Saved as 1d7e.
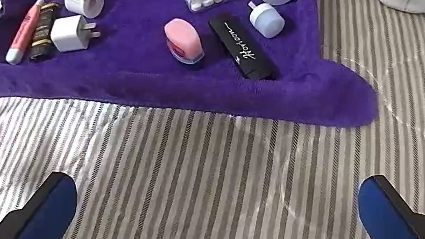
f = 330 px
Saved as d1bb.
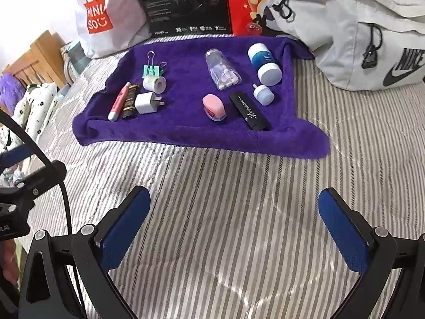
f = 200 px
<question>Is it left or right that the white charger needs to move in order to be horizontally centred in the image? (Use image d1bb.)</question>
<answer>right</answer>
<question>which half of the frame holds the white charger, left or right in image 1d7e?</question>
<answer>left</answer>
